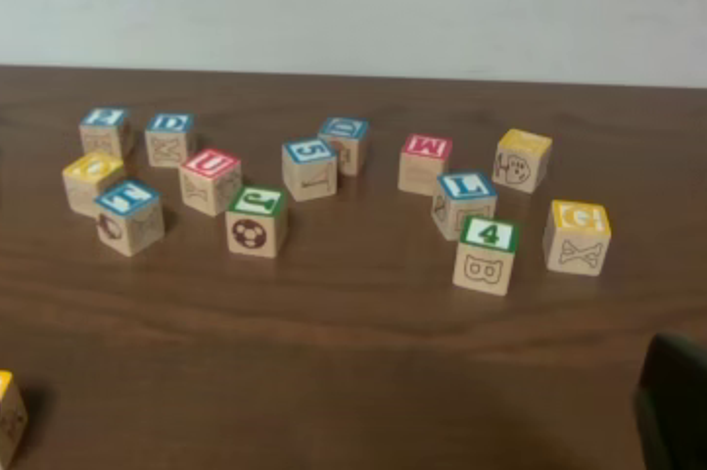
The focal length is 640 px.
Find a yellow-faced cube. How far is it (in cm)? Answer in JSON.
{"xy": [521, 155], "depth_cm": 43.9}
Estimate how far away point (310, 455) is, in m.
0.271
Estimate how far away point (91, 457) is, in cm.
27.1
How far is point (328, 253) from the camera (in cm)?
38.7
